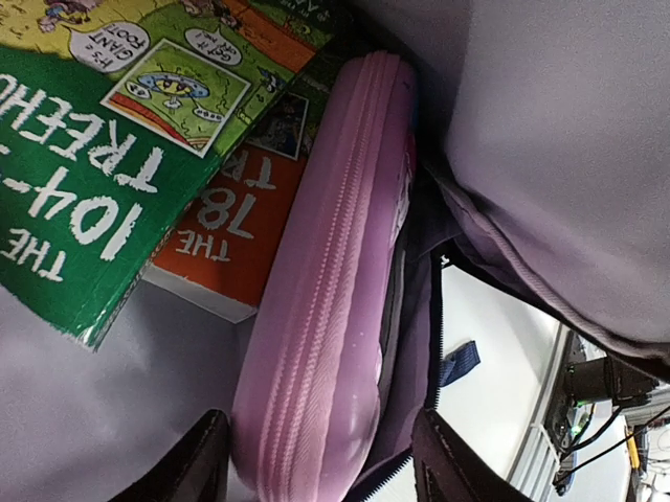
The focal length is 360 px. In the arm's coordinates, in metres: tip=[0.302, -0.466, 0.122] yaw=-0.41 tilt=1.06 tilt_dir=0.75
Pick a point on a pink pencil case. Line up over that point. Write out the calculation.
Pink pencil case: at (306, 410)
Going straight down, the gripper lands at: (327, 424)
Gap right in the image ≈ -0.012 m
Gap up in the image ≈ 0.003 m
Image right, in the arm's axes = (cos(yaw), sin(yaw)) = (cos(-0.41), sin(-0.41)) = (0.917, -0.399)
Image up, in the arm's axes = (-sin(yaw), cos(yaw)) = (0.399, 0.917)
Move = gap right × image right + gap up × image up = -0.012 × (0.917, -0.399) + 0.003 × (0.399, 0.917) = (-0.010, 0.008) m
Goal = tip + move = (0.302, -0.466) + (-0.010, 0.008) = (0.292, -0.458) m
Length of the move = √((-0.010)² + 0.008²) = 0.013 m
Lined up before the move (within 0.02 m)? 0.013 < 0.02, so yes
